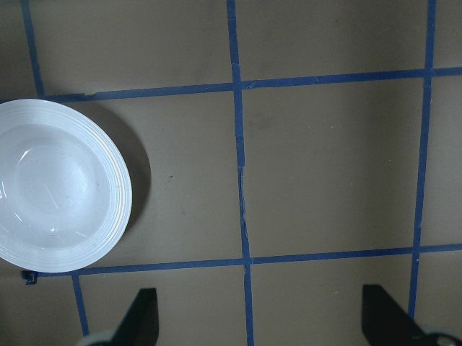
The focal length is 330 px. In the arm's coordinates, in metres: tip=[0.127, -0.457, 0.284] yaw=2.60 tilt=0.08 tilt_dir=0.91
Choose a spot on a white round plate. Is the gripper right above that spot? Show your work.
White round plate: pixel (66, 187)
Spot straight below the gripper: (244, 180)
Gap right in the picture ≈ -0.231 m
Gap up in the picture ≈ -0.004 m
Picture right, in the arm's axes = (cos(yaw), sin(yaw)) = (cos(2.60), sin(2.60)) = (-0.857, 0.516)
Picture up, in the arm's axes = (-sin(yaw), cos(yaw)) = (-0.516, -0.857)
Move = gap right × picture right + gap up × picture up = -0.231 × (-0.857, 0.516) + (-0.004) × (-0.516, -0.857) = (0.200, -0.116) m
Goal = tip + move = (0.127, -0.457) + (0.200, -0.116) = (0.327, -0.573) m
Length of the move = √(0.200² + (-0.116)²) = 0.231 m
Lined up (within 0.02 m)? 0.231 ≥ 0.02, so no
